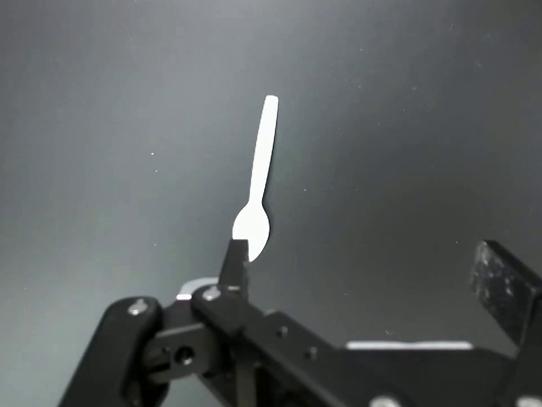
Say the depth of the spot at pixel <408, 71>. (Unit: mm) about 331 mm
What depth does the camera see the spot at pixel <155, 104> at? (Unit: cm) about 35.2 cm
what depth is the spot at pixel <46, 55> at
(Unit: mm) about 347 mm
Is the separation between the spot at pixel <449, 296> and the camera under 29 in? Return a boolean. true
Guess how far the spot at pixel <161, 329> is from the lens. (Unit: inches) about 4.3 in
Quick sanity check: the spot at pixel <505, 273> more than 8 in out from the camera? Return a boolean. false
